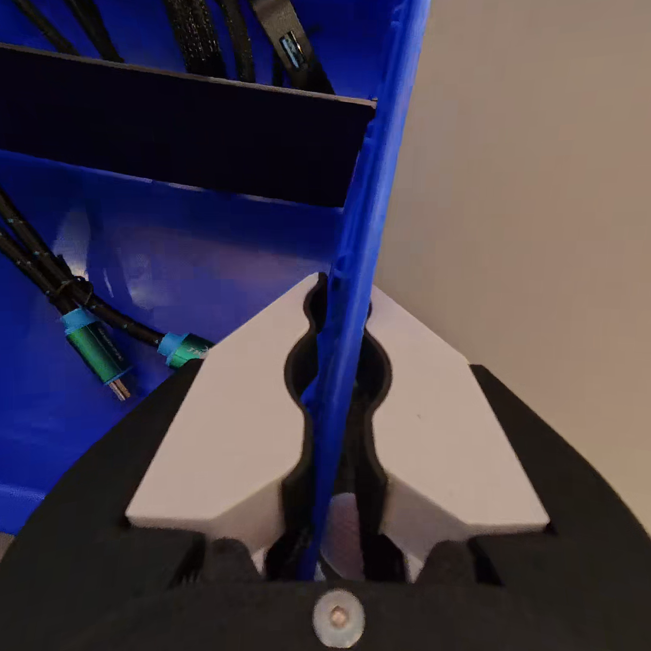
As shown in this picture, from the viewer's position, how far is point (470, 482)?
69 mm

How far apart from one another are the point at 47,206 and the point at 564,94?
0.300 metres

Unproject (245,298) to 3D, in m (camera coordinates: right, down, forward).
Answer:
(-0.038, -0.013, 0.208)

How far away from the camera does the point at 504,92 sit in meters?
0.258

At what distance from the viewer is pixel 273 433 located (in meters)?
0.078

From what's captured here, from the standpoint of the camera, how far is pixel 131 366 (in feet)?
0.627

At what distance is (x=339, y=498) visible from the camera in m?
0.215

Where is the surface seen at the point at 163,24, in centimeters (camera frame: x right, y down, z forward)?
(-8.6, -16.1, 23.1)

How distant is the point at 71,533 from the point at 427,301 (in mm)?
208

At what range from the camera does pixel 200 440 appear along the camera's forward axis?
7.7 centimetres

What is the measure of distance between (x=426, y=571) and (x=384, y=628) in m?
0.011

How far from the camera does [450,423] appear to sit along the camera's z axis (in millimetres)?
79

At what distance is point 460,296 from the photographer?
24.4cm

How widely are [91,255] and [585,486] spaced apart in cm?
21.8

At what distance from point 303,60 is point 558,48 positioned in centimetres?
19.3

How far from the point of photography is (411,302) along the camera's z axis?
24.2 centimetres

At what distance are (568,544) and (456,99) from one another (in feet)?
0.852

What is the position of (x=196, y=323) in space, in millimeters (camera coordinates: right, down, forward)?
(-61, -1, 207)
